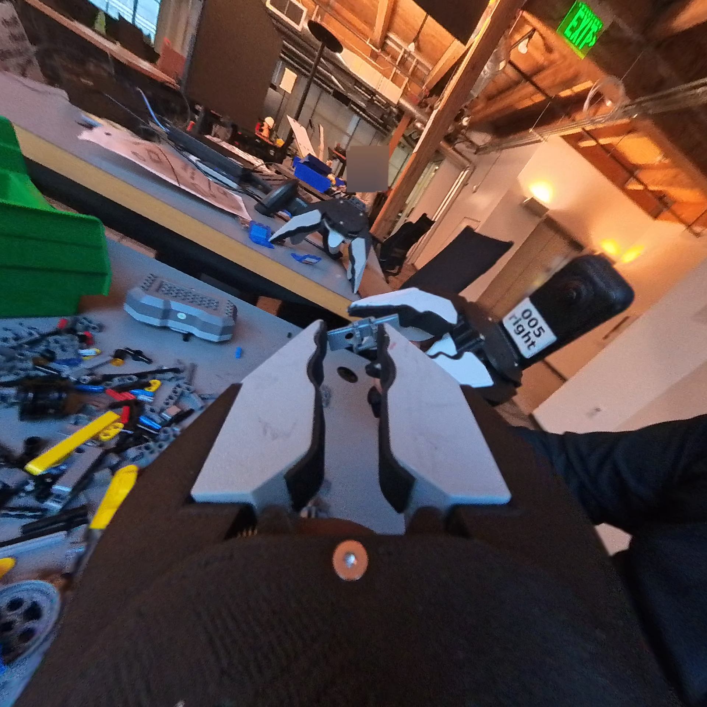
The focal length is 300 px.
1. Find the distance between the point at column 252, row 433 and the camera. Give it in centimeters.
7.7 cm
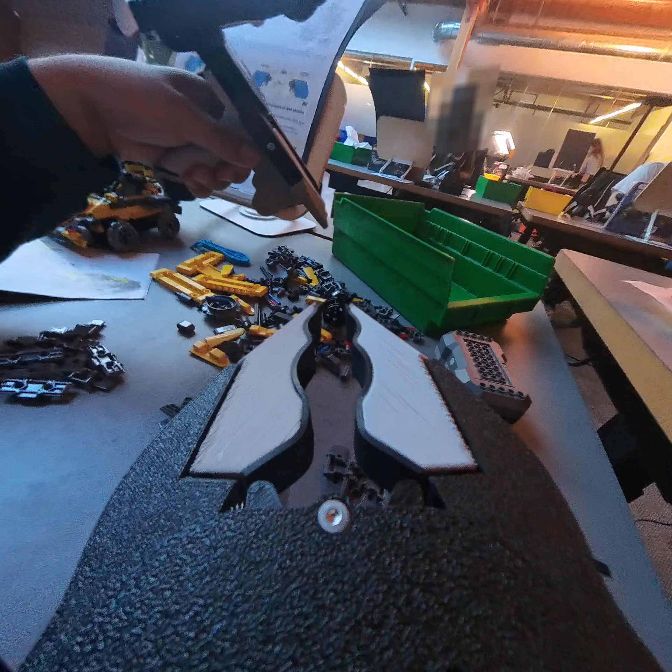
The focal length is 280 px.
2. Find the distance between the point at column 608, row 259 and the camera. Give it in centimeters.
143.4 cm
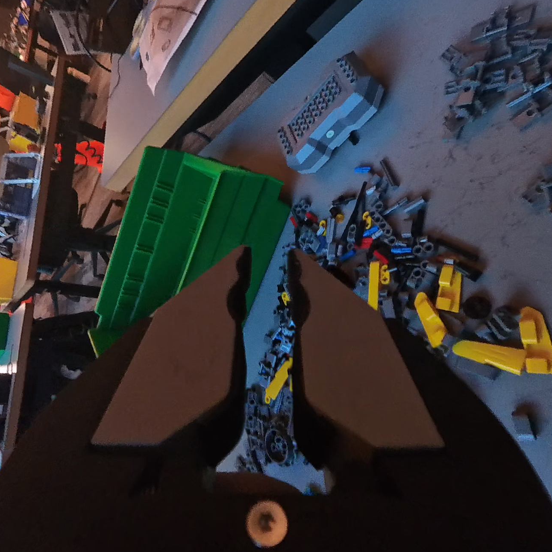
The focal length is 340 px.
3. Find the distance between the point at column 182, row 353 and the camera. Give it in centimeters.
8.2 cm
